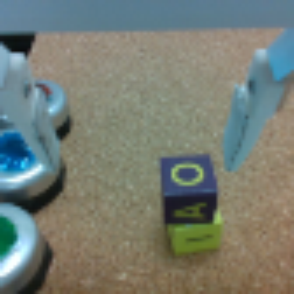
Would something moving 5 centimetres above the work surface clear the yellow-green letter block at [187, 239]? Yes.
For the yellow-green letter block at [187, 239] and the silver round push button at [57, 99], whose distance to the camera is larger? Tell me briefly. The silver round push button is deeper.
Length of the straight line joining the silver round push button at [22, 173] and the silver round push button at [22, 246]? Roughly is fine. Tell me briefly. 6 centimetres or so.
